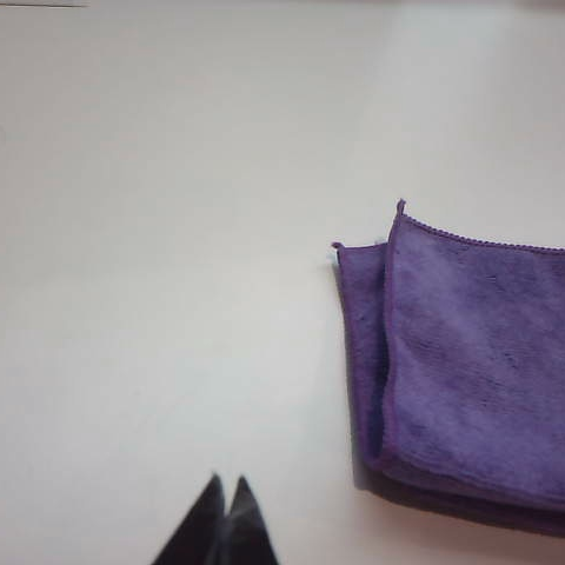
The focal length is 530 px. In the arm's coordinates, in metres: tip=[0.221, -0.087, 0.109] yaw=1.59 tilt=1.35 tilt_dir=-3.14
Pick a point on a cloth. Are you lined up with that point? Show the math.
Cloth: at (498, 353)
Where the gripper would land, going straight down: below the picture
Gap right in the picture ≈ 0.111 m
Gap up in the picture ≈ 0.111 m
Picture right, in the arm's axes = (cos(yaw), sin(yaw)) = (cos(1.59), sin(1.59)) = (-0.019, 1.000)
Picture up, in the arm's axes = (-sin(yaw), cos(yaw)) = (-1.000, -0.019)
Move = gap right × picture right + gap up × picture up = 0.111 × (-0.019, 1.000) + 0.111 × (-1.000, -0.019) = (-0.113, 0.109) m
Target = tip + move = (0.221, -0.087) + (-0.113, 0.109) = (0.108, 0.022) m
Distance to move = √((-0.113)² + 0.109²) = 0.157 m
Lined up (within 0.02 m)? 0.157 ≥ 0.02, so no
